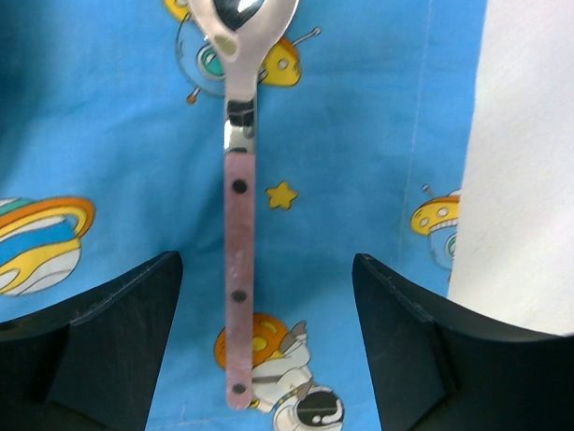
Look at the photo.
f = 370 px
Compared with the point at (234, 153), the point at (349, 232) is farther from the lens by 2.2 cm.
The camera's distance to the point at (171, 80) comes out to 12.8 cm.
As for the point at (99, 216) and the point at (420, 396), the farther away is the point at (99, 216).
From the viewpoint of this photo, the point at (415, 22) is 14.2 cm away.
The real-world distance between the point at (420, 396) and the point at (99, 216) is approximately 11.9 cm.
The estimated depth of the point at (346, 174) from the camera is 15.3 cm.
